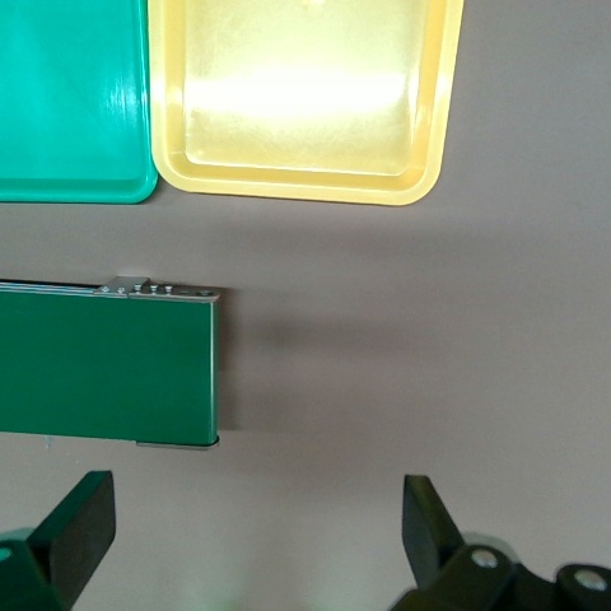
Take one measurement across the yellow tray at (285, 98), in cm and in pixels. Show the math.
Actual size ≈ 26.5 cm
Edges: (152, 102), (448, 102)
Size in pixels = 448 − 152 = 296 px
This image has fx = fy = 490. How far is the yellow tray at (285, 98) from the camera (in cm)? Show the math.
Distance from the camera = focal length × actual size / size in pixels = 490 × 26.5 / 296 = 43.9 cm
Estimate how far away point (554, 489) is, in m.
0.572
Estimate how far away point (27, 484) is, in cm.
60.1
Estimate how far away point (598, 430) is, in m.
0.547
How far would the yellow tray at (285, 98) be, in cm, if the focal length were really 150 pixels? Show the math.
Distance from the camera = focal length × actual size / size in pixels = 150 × 26.5 / 296 = 13.4 cm
